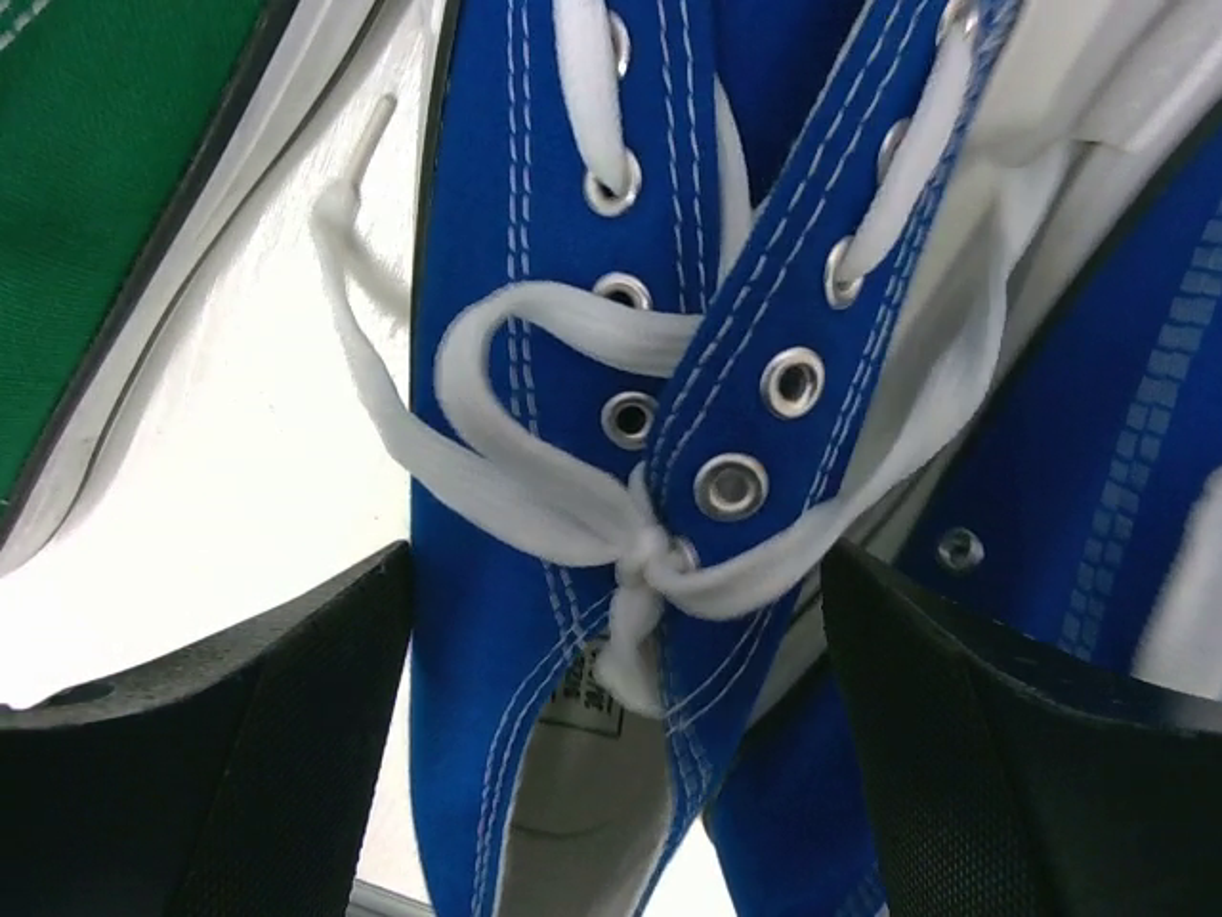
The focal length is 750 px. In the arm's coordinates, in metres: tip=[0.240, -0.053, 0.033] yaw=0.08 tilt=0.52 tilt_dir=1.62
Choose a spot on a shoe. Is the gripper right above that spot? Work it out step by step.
Shoe: at (149, 109)
Going straight down, the gripper lands at: (614, 555)
Offset right in the picture ≈ -0.073 m
Offset up in the picture ≈ 0.082 m
Picture right, in the arm's axes = (cos(yaw), sin(yaw)) = (cos(0.08), sin(0.08)) = (0.997, 0.080)
Picture up, in the arm's axes = (-sin(yaw), cos(yaw)) = (-0.080, 0.997)
Move = offset right × picture right + offset up × picture up = -0.073 × (0.997, 0.080) + 0.082 × (-0.080, 0.997) = (-0.079, 0.076) m
New position = tip + move = (0.240, -0.053) + (-0.079, 0.076) = (0.161, 0.023) m
Distance to move = √((-0.079)² + 0.076²) = 0.110 m
Lined up (within 0.02 m)? 0.110 ≥ 0.02, so no
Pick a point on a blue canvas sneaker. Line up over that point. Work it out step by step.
Blue canvas sneaker: at (1054, 526)
Going straight down, the gripper lands at: (614, 555)
Offset right in the picture ≈ 0.069 m
Offset up in the picture ≈ 0.020 m
Picture right, in the arm's axes = (cos(yaw), sin(yaw)) = (cos(0.08), sin(0.08)) = (0.997, 0.080)
Picture up, in the arm's axes = (-sin(yaw), cos(yaw)) = (-0.080, 0.997)
Move = offset right × picture right + offset up × picture up = 0.069 × (0.997, 0.080) + 0.020 × (-0.080, 0.997) = (0.067, 0.025) m
New position = tip + move = (0.240, -0.053) + (0.067, 0.025) = (0.307, -0.028) m
Distance to move = √(0.067² + 0.025²) = 0.072 m
Lined up before moving (within 0.02 m)? 0.072 ≥ 0.02, so no
